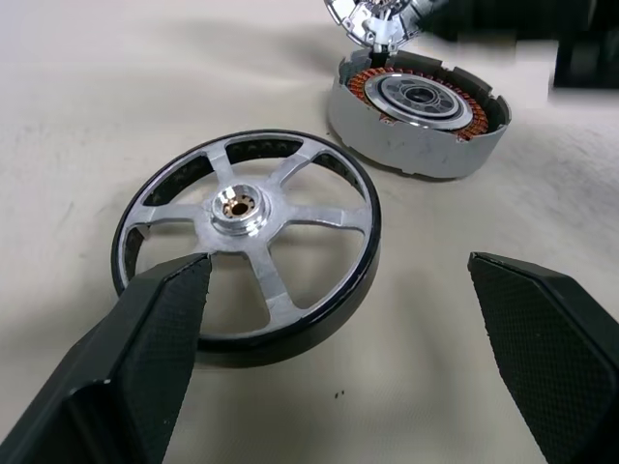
the spot at pixel (35, 353) depth (from camera): 11 centimeters.
range to the spot at pixel (410, 155): 18 centimeters.
range the housing seen at (416, 115) to the spot at pixel (73, 289): 16 centimeters.
the spot at pixel (51, 121) camera range: 18 centimeters.
the housing seen at (416, 115) distance from lens: 19 centimeters.
the spot at pixel (73, 289) observed depth: 12 centimeters.
